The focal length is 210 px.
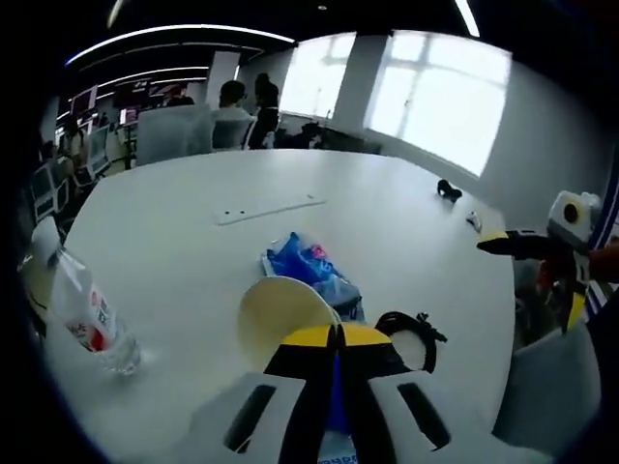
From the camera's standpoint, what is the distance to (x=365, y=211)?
546 mm

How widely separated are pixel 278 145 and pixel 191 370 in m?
2.595

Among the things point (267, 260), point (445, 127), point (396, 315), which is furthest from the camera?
point (445, 127)

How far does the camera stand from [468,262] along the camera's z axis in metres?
0.452

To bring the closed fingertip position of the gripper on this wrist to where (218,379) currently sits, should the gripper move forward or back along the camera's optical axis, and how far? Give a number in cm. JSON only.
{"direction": "forward", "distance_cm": 2.3}

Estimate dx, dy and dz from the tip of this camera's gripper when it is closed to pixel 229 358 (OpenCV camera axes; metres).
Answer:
(-0.103, 0.077, 0.048)

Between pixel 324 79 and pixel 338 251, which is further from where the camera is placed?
pixel 324 79

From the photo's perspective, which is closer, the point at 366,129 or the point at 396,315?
the point at 396,315

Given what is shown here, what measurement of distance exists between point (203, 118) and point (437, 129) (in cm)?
232.1

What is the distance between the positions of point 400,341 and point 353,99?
10.186ft

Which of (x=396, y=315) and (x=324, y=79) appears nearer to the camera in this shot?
(x=396, y=315)

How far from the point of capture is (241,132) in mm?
1485

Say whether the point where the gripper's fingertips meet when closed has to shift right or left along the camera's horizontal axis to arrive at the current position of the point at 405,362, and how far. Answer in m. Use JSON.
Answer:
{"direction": "right", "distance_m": 0.098}

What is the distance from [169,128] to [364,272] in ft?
3.766

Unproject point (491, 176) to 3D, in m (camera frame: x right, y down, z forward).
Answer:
(1.727, -0.658, 1.592)

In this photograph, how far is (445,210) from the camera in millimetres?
771

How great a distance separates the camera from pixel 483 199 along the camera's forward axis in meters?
1.727

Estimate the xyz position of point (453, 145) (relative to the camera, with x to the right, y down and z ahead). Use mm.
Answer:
(1405, -1053, 1839)

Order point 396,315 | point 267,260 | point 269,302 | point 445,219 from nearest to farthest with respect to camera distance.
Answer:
point 269,302
point 396,315
point 267,260
point 445,219

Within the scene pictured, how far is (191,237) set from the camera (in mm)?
307

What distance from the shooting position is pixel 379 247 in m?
0.412

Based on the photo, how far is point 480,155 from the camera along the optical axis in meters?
1.642

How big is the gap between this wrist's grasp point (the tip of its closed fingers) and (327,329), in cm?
1.8

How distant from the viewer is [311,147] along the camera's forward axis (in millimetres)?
2495

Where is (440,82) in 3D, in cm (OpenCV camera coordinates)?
(133.4, -186.5, 164.2)

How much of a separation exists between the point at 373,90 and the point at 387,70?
1.329ft

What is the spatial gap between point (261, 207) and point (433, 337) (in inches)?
16.53
